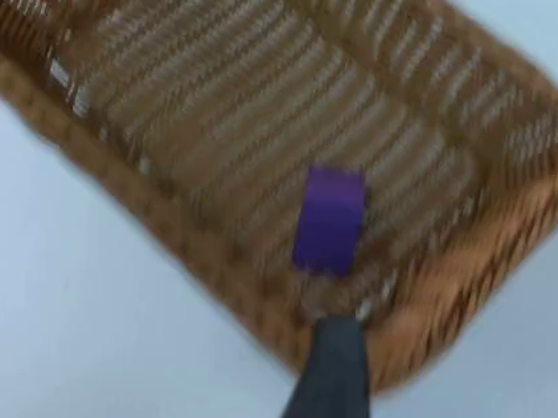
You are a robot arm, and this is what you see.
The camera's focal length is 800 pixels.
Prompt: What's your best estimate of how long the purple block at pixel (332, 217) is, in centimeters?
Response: 6.2 cm.

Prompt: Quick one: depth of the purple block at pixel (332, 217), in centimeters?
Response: 46.5 cm.

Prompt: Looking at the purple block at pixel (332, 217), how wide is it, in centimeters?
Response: 3.6 cm.

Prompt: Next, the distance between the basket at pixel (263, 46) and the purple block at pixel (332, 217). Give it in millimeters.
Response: 152 mm.

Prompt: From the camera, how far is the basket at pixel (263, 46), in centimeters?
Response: 55.8 cm.

